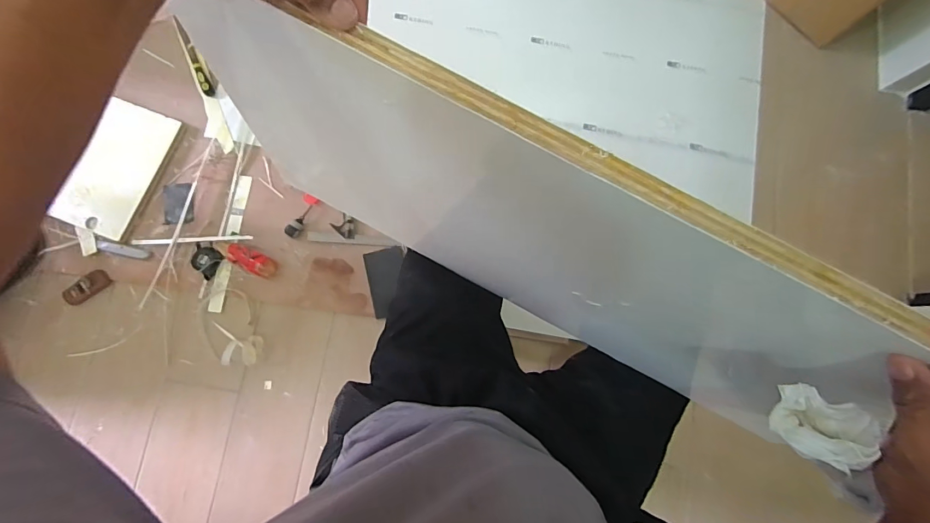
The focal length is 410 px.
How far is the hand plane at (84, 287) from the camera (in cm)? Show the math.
Opposite edges: (65, 301), (108, 273)
True span ≈ 13.8 cm
Span in the image = sqrt((108 - 65)^2 + (301 - 273)^2) = 51 px
Depth = focal length * true span / span in the image = 410 * 13.8 / 51 = 110.9 cm
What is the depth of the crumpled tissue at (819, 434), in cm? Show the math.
Opposite edges: (772, 408), (880, 453)
True span ≈ 8.7 cm
Span in the image = sqrt((880 - 772)^2 + (453 - 408)^2) = 117 px
Depth = focal length * true span / span in the image = 410 * 8.7 / 117 = 30.5 cm
